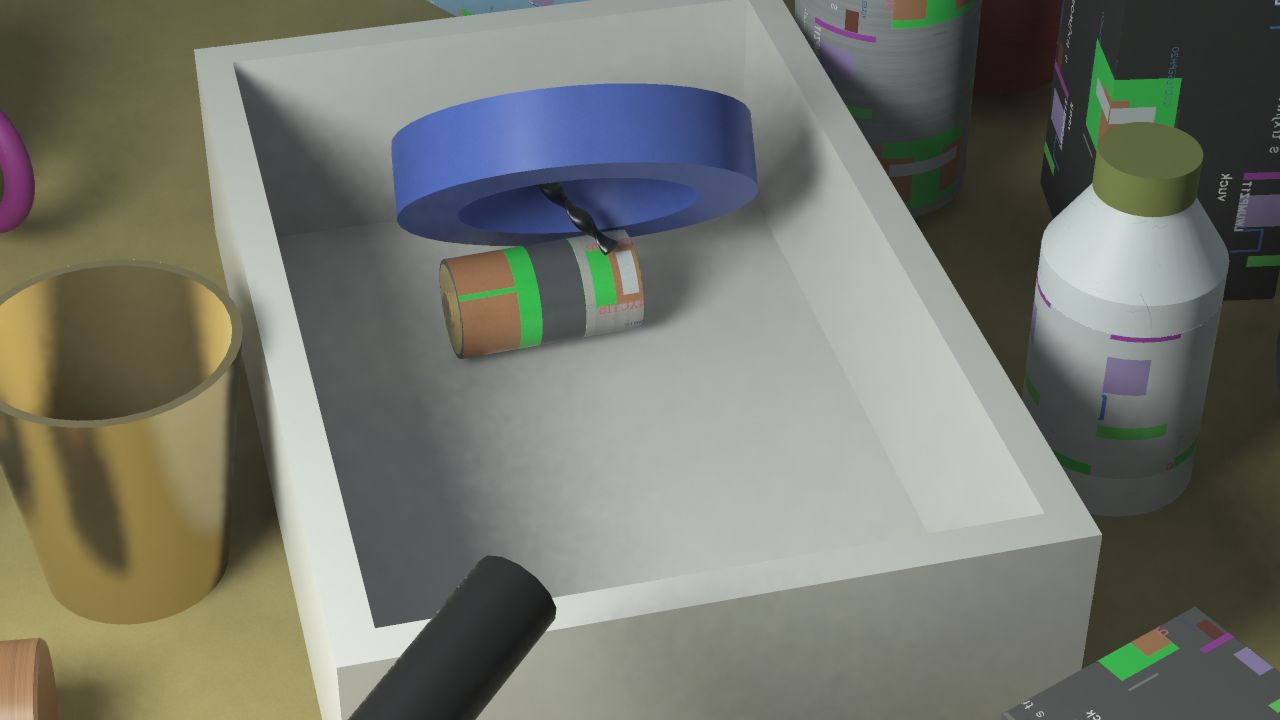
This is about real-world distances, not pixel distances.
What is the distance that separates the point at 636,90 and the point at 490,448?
0.410ft

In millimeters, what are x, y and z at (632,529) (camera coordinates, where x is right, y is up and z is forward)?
(-2, -51, 773)

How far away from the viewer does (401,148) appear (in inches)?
30.98

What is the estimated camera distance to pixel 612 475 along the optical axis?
2.601 feet

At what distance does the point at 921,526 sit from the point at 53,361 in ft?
0.86

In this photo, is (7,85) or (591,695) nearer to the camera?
(591,695)

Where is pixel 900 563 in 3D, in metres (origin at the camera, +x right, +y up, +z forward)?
(0.067, -0.052, 0.655)

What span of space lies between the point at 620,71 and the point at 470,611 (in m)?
0.35

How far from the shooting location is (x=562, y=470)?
79.5cm

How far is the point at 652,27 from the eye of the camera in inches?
34.64

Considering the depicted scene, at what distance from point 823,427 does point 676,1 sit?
0.17 m

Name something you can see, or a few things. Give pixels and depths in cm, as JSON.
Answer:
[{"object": "cup", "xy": [134, 477], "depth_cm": 70.0}]

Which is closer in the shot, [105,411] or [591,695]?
[591,695]

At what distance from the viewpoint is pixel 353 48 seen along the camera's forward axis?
0.85m

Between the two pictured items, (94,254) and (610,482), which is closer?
(610,482)

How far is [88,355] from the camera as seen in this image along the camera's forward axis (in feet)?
2.47

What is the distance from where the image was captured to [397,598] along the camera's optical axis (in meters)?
0.75

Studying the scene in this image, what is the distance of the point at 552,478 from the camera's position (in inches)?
31.16
